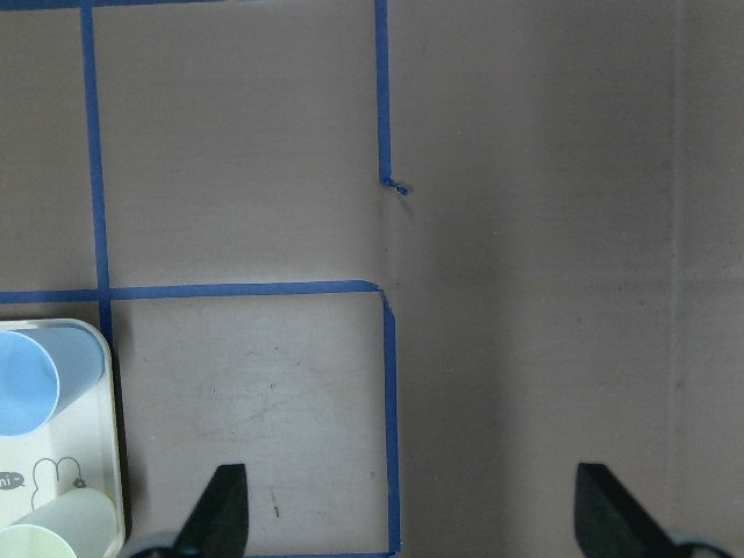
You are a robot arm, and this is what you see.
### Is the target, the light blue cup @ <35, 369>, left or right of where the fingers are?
left

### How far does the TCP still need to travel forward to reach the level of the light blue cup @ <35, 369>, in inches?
about 11.0in

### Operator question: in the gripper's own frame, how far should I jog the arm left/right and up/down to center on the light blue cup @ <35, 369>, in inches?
left 11.6in, down 1.9in

